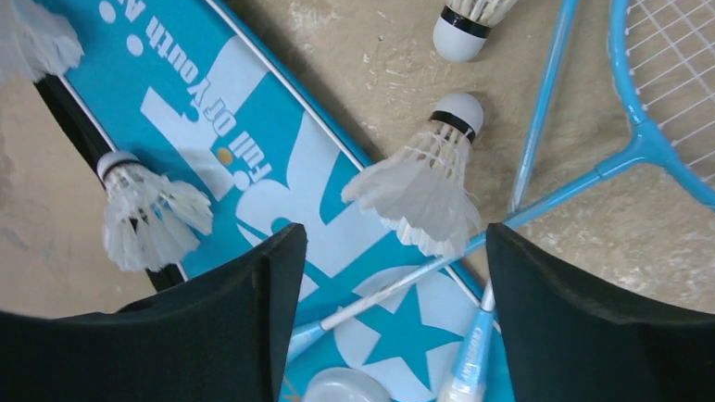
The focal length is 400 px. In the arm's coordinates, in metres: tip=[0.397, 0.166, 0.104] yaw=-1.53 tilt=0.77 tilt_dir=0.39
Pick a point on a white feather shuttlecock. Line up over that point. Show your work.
White feather shuttlecock: at (156, 206)
Where the gripper would land: (413, 214)
Error right in the picture ≈ -0.186 m
Error up in the picture ≈ -0.016 m
Picture right, in the arm's axes = (cos(yaw), sin(yaw)) = (cos(-1.53), sin(-1.53)) = (0.041, -0.999)
Picture up, in the arm's axes = (-sin(yaw), cos(yaw)) = (0.999, 0.041)
Move = error right × picture right + error up × picture up = -0.186 × (0.041, -0.999) + (-0.016) × (0.999, 0.041) = (-0.024, 0.185) m
Target = tip + move = (0.397, 0.166) + (-0.024, 0.185) = (0.373, 0.351) m
Length of the move = √((-0.024)² + 0.185²) = 0.187 m
Lined up before moving (within 0.02 m)? 0.187 ≥ 0.02, so no
